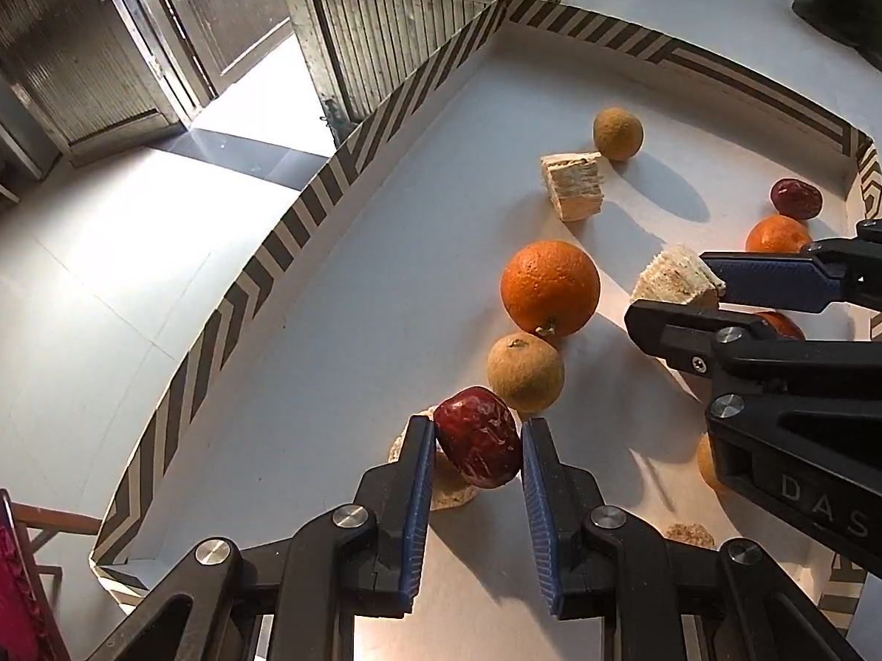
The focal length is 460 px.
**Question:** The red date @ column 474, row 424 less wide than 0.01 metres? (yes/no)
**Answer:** no

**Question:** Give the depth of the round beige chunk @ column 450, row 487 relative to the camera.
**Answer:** As far as I can tell, the round beige chunk @ column 450, row 487 is 0.123 metres from the camera.

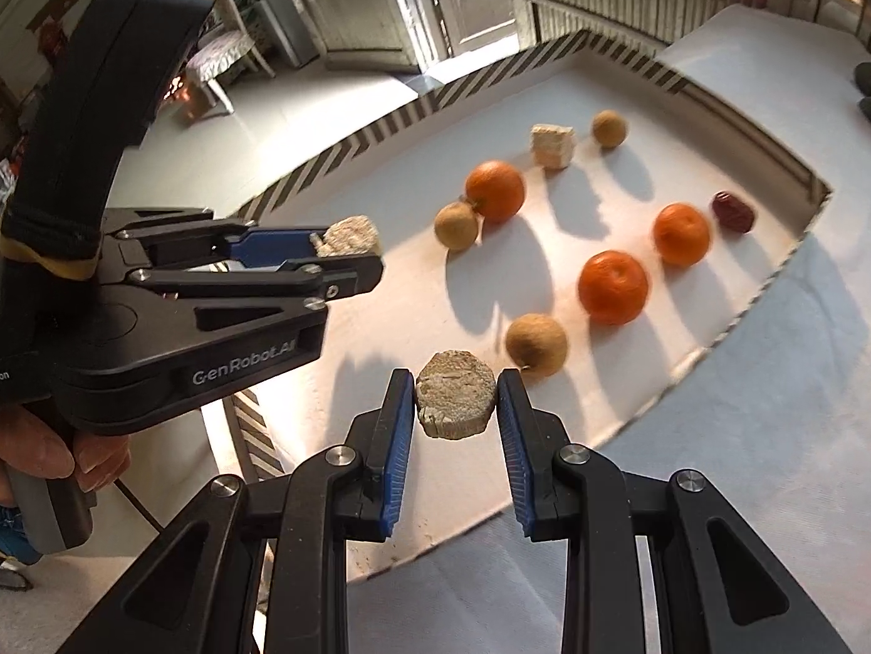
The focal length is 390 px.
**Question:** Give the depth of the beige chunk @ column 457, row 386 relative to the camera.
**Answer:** As far as I can tell, the beige chunk @ column 457, row 386 is 0.114 metres from the camera.

